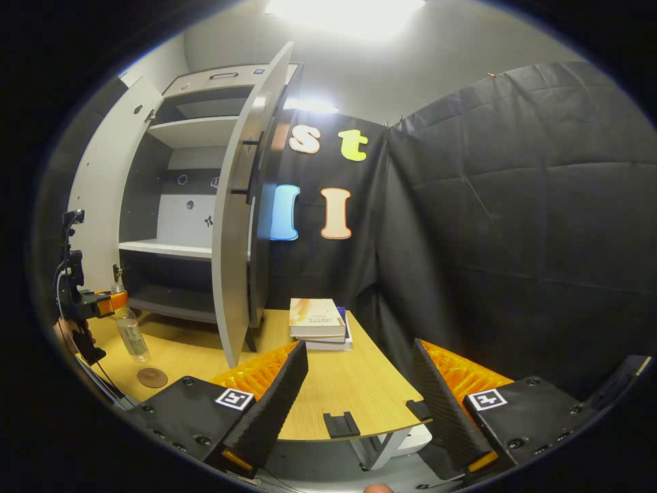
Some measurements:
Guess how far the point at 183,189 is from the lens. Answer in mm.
714mm or so.
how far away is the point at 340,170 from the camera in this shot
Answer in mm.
Depth: 1142mm.
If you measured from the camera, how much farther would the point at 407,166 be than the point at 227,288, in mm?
by 672mm
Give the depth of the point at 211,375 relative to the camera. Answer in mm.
432mm, roughly.
